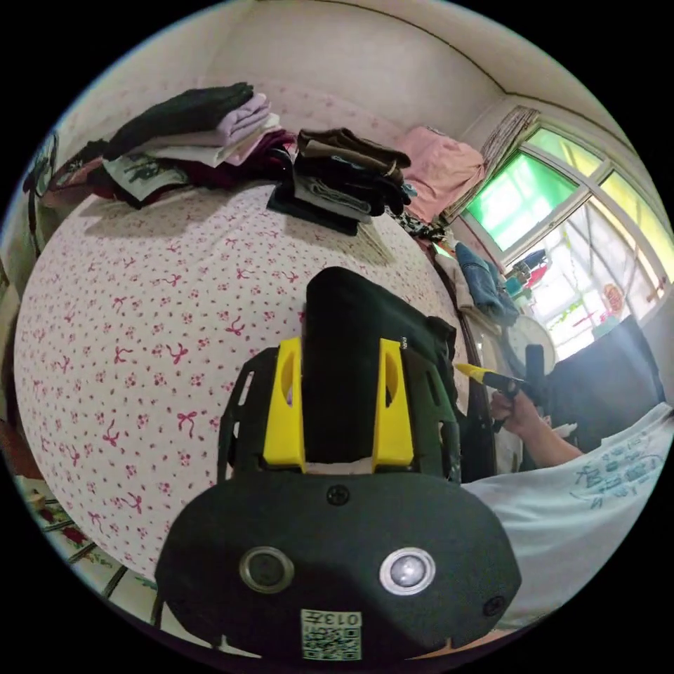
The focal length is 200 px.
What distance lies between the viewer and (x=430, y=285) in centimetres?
71.3

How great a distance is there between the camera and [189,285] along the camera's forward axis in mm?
290

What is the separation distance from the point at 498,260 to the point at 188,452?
2.050m

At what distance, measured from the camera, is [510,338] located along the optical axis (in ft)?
2.546

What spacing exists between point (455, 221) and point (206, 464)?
2.469 m

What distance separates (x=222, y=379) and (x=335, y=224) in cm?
53.8

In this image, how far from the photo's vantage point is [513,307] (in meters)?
0.702

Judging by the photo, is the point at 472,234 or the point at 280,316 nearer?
the point at 280,316

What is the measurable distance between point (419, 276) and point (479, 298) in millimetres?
262

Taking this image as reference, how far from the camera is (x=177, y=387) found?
221 millimetres

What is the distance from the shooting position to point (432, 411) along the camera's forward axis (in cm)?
7.5

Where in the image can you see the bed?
[161,309]

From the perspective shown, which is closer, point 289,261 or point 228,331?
point 228,331

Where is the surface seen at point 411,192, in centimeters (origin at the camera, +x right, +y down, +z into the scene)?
(22.8, -47.1, 49.0)

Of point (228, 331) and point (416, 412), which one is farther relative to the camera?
point (228, 331)

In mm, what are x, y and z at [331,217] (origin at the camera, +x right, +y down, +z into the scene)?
(-22, -383, 537)

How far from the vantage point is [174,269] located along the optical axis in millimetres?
285

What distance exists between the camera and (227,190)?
0.445m
